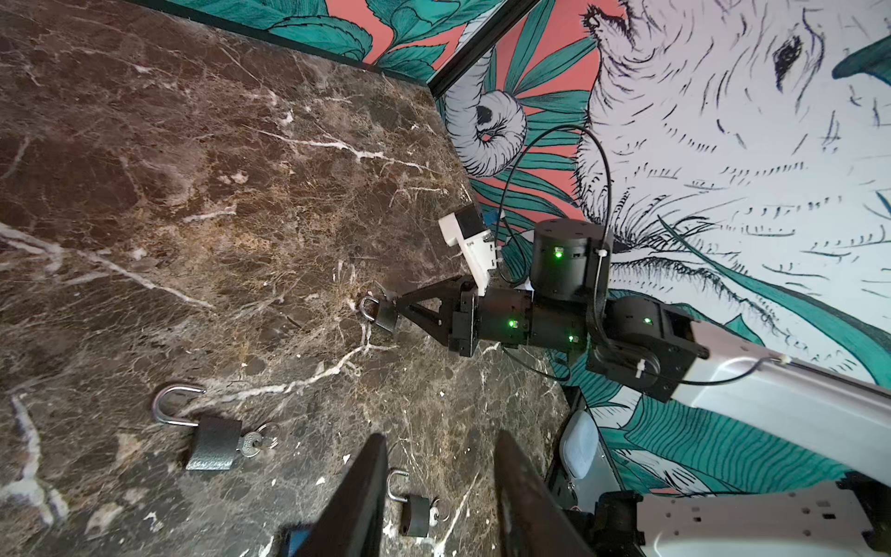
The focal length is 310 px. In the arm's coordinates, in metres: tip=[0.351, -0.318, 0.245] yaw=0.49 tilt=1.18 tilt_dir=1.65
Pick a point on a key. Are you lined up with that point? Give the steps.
Key: at (251, 444)
Spot straight below the gripper: (223, 465)
Error right in the image: about 0.017 m
Error up in the image: about 0.013 m
Image right, in the arm's axes = (cos(yaw), sin(yaw)) = (cos(0.49), sin(0.49)) = (0.882, 0.471)
Image up, in the arm's axes = (-sin(yaw), cos(yaw)) = (-0.471, 0.882)
Move = error right * image right + error up * image up = 0.017 * (0.882, 0.471) + 0.013 * (-0.471, 0.882) = (0.009, 0.019) m
New position = tip + move = (0.351, -0.318) + (0.009, 0.019) = (0.360, -0.299) m
Length of the move = sqrt(0.009^2 + 0.019^2) = 0.021 m
Lined up (within 0.02 m)? 0.021 >= 0.02, so no
